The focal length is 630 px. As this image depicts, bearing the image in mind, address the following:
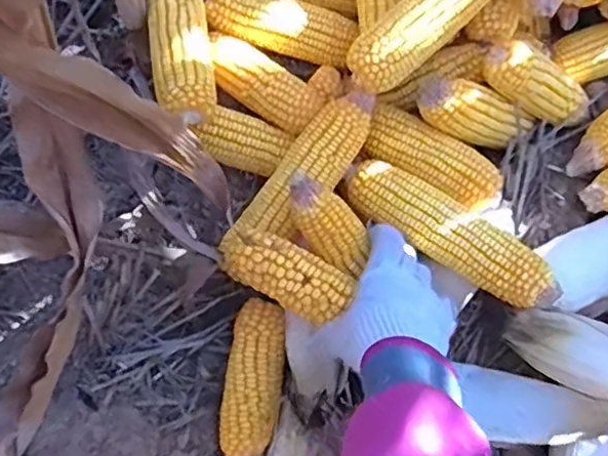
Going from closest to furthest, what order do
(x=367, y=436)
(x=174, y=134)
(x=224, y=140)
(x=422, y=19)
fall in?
(x=367, y=436), (x=174, y=134), (x=422, y=19), (x=224, y=140)

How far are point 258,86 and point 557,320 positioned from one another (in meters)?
0.345

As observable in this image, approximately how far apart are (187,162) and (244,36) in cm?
18.1

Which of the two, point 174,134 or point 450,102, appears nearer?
point 174,134

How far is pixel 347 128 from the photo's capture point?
1.842ft

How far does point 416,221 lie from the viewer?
21.69 inches

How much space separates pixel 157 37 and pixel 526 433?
482 millimetres

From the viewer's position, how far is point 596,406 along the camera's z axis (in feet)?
1.766

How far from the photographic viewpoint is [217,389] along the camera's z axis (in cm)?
59.9

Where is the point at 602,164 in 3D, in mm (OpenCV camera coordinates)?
(298, -63, 607)

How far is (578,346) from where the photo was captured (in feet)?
1.730

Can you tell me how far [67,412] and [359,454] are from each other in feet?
1.030

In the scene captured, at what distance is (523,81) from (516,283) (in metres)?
0.192

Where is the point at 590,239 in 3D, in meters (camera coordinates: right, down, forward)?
(0.268, 0.010, 0.575)

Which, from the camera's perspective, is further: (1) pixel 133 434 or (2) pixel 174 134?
(1) pixel 133 434

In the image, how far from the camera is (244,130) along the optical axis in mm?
597

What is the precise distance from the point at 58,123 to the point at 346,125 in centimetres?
24.0

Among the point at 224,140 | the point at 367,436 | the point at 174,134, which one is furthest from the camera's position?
the point at 224,140

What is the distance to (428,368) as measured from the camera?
1.356ft

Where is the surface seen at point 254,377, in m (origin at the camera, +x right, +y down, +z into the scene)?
(-0.043, 0.134, 0.572)

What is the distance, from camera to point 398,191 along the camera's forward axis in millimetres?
559

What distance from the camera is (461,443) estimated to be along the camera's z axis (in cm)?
36.3
